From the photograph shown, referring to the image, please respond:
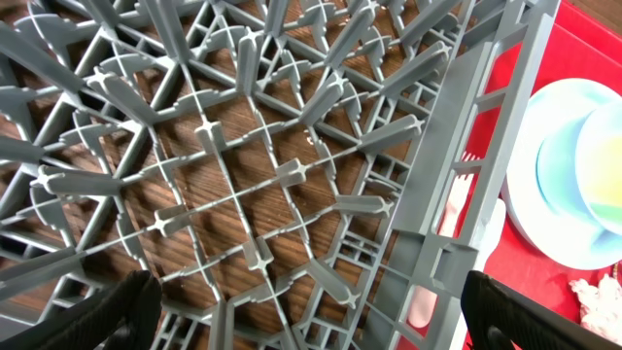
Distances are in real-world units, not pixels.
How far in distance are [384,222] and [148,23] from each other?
0.784 feet

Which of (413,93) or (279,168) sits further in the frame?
(413,93)

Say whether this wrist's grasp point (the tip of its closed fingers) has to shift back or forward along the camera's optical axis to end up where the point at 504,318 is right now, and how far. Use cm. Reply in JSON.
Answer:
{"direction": "back", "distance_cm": 2.1}

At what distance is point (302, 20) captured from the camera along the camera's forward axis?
0.25 metres

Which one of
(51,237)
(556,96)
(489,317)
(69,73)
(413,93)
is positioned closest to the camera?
(489,317)

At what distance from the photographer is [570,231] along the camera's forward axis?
12.09 inches

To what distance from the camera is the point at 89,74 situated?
216 millimetres

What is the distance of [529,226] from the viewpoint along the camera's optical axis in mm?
294

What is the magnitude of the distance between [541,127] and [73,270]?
0.41m

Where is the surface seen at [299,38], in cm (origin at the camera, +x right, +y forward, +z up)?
(-0.9, 26.4, 11.5)

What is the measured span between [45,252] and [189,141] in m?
0.12

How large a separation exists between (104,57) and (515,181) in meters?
0.36

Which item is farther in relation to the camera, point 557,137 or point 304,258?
point 557,137

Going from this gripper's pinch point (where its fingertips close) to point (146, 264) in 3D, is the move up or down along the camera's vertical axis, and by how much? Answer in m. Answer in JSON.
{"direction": "down", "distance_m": 0.028}

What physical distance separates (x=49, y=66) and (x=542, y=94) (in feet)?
1.27

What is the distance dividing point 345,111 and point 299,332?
0.577 ft

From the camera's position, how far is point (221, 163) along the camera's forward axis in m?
0.23

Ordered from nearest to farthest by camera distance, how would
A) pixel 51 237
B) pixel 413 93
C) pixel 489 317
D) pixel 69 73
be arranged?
pixel 489 317 < pixel 69 73 < pixel 51 237 < pixel 413 93

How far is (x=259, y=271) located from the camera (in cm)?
24.8

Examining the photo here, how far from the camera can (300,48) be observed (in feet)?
0.82

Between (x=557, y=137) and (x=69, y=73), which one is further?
(x=557, y=137)

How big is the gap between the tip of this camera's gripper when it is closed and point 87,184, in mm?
142

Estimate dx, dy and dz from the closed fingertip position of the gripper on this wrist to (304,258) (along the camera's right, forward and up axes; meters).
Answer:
(-0.004, 0.160, -0.033)

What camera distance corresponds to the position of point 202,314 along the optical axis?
0.23 metres

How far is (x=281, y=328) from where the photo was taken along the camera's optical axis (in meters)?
0.25

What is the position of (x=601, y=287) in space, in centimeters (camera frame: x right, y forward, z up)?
(29.3, 31.5, -11.2)

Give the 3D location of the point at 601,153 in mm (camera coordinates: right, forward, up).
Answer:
(261, 280, 20)
